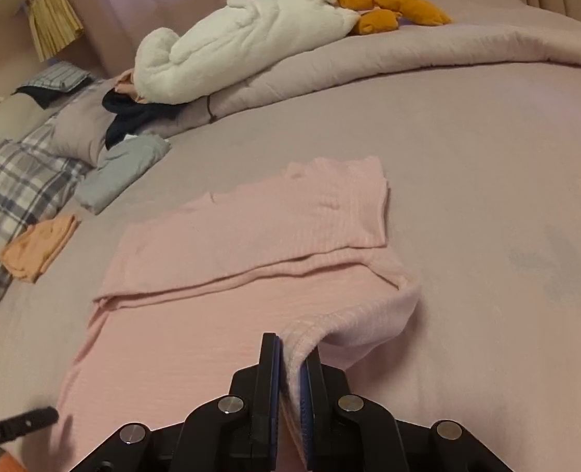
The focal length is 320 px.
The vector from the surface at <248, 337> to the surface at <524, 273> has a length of 0.224m.
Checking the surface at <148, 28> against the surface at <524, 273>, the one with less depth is the surface at <524, 273>.
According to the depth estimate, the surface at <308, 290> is 0.260m from the camera.
